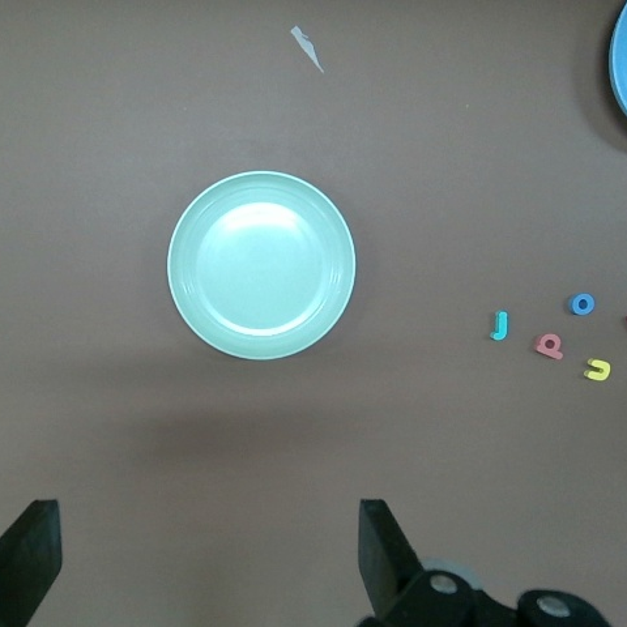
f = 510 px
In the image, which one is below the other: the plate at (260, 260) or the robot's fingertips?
The robot's fingertips.

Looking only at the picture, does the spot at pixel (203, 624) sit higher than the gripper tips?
No.

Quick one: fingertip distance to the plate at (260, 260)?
Roughly 408mm.

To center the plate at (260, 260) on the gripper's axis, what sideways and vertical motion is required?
29mm right / 92mm up.

